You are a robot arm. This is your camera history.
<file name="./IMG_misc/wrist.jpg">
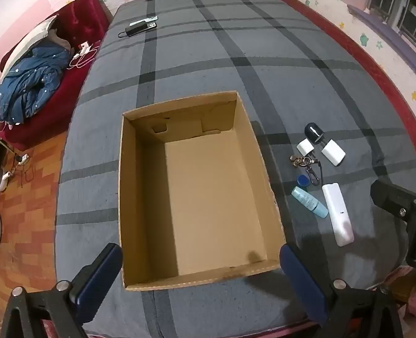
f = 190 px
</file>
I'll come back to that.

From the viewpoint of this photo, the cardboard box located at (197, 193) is 14.3in away.
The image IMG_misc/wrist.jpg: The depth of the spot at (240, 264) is 11.9in.
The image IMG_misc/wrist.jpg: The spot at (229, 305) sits 10.5in from the camera.
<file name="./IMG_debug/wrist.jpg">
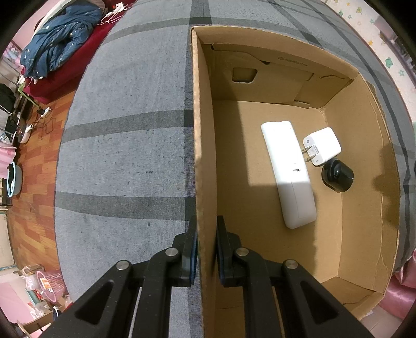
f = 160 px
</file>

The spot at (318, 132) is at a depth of 6.7in.
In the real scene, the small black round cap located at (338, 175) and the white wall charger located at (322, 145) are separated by 1.8in, point to point.
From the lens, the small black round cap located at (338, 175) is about 6.2in away.
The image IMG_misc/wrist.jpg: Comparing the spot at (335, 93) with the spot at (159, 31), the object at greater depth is the spot at (159, 31).
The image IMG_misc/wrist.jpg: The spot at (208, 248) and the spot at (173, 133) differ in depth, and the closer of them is the spot at (208, 248).
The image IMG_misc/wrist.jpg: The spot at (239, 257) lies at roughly 12.1in from the camera.
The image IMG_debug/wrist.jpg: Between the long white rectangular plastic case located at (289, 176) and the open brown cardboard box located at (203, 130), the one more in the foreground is the open brown cardboard box.
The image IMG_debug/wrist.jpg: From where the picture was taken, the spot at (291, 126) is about 7.2in away.
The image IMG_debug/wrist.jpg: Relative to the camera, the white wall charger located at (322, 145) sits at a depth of 6.6in.
